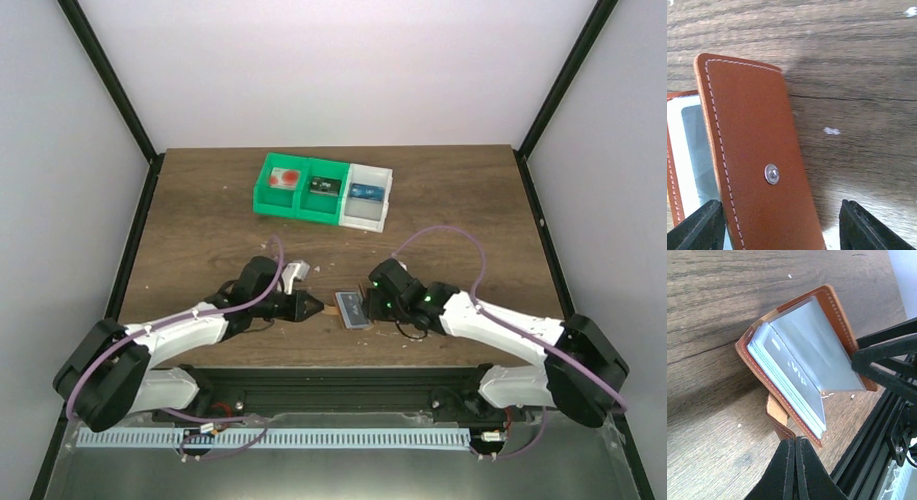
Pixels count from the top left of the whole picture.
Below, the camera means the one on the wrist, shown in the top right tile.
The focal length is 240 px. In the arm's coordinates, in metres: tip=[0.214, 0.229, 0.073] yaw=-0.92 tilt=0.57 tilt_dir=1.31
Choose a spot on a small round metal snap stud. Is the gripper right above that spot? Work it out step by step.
Small round metal snap stud: pixel (772, 174)
Spot straight below the gripper: (811, 190)
Gap right in the picture ≈ -0.012 m
Gap up in the picture ≈ 0.013 m
Picture right, in the arm's axes = (cos(yaw), sin(yaw)) = (cos(-0.92), sin(-0.92)) = (0.606, -0.796)
Picture up, in the arm's axes = (-sin(yaw), cos(yaw)) = (0.796, 0.606)
Move = gap right * picture right + gap up * picture up = -0.012 * (0.606, -0.796) + 0.013 * (0.796, 0.606) = (0.003, 0.017) m
Target = tip + move = (0.214, 0.229) + (0.003, 0.017) = (0.217, 0.246) m
Distance to move = sqrt(0.003^2 + 0.017^2) = 0.017 m
Lined up (within 0.02 m)? 0.017 < 0.02, so yes
